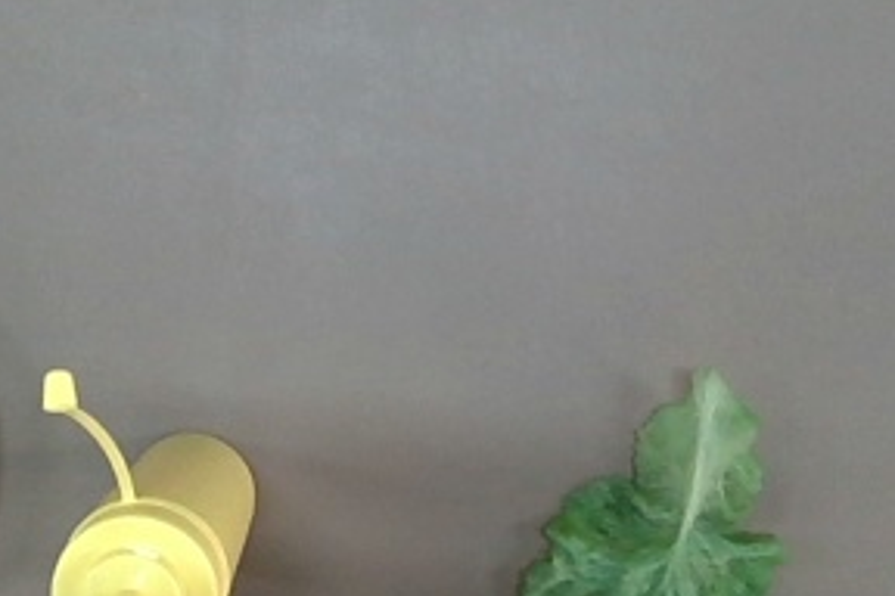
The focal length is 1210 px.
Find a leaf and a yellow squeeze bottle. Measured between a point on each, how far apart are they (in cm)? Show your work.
Leaf: at (641, 594), depth: about 58.1 cm
Yellow squeeze bottle: at (144, 566), depth: about 42.6 cm
Gap across the image: about 21.9 cm
Depth gap = 58.1 - 42.6 = 15.5 cm
Total distance = sqrt(gap across the image^2 + depth gap^2) = sqrt(21.9^2 + 15.5^2) = 26.8 cm
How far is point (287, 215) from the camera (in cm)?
58.5
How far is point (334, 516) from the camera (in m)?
0.598
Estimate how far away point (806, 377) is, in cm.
58.8
